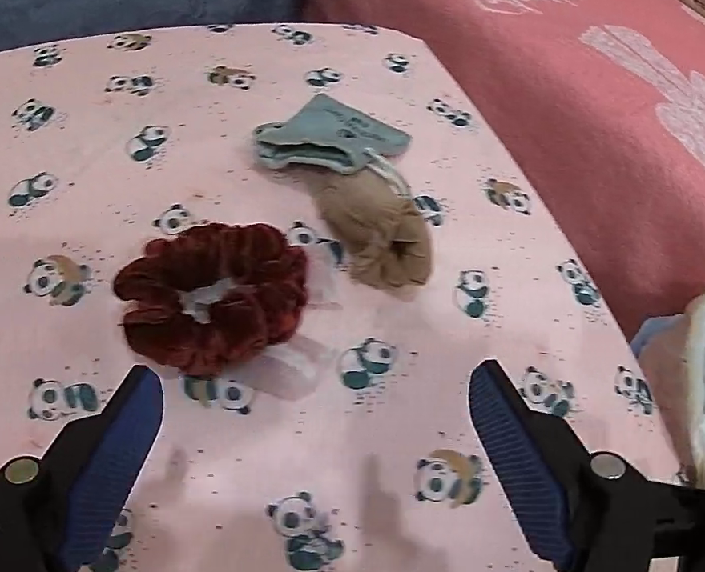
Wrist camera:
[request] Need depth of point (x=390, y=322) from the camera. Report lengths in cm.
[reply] Roughly 25.5 centimetres.
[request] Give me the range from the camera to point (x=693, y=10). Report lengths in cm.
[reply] Roughly 70.5 centimetres.
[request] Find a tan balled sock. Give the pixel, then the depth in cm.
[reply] (x=383, y=235), 24.1 centimetres
